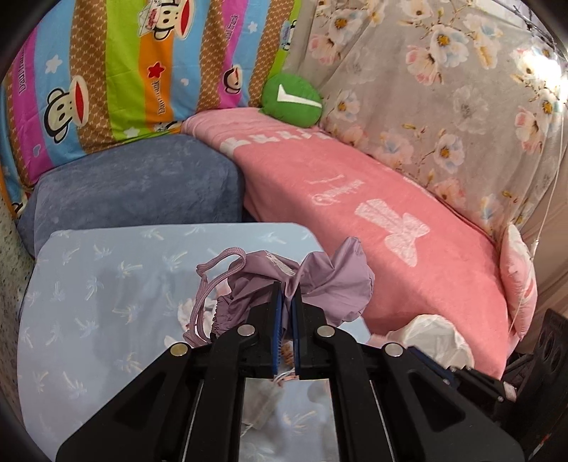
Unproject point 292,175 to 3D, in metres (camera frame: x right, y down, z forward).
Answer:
(0.010, -0.165, 0.617)

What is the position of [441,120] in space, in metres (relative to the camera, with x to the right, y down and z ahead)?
(0.675, -0.494, 0.694)

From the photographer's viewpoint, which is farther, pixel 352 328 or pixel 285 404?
pixel 352 328

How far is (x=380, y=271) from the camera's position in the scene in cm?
47.1

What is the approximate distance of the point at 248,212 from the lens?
0.796 m

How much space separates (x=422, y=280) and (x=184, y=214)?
2.214 ft

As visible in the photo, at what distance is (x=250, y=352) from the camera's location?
7.1 cm

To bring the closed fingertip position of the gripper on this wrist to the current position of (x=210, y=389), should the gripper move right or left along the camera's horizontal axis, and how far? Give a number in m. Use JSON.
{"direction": "left", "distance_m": 0.023}

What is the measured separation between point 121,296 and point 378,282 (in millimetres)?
530

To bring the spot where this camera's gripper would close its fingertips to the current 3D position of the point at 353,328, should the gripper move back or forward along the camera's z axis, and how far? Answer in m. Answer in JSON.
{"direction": "forward", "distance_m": 0.222}

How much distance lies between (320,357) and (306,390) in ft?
0.849

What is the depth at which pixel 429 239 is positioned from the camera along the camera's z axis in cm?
57.8

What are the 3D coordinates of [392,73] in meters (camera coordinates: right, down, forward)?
(0.481, -0.738, 0.734)

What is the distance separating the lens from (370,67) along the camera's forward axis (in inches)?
30.79

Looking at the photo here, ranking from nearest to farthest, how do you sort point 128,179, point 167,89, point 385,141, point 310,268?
1. point 310,268
2. point 128,179
3. point 167,89
4. point 385,141

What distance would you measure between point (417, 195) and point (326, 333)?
0.930 m

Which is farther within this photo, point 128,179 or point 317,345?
point 128,179

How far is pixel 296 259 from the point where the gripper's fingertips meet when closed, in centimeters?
31.2

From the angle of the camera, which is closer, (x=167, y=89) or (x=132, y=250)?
(x=132, y=250)

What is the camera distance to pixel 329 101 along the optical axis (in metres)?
1.044

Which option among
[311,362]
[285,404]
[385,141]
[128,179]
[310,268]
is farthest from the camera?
[385,141]

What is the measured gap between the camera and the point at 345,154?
891mm

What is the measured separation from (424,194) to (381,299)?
2.091ft

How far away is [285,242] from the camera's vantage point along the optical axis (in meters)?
0.470

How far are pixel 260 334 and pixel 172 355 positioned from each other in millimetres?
36

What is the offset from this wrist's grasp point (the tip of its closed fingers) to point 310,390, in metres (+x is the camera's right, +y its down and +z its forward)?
(0.031, 0.192, 0.121)

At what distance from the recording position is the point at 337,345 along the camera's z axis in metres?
0.068
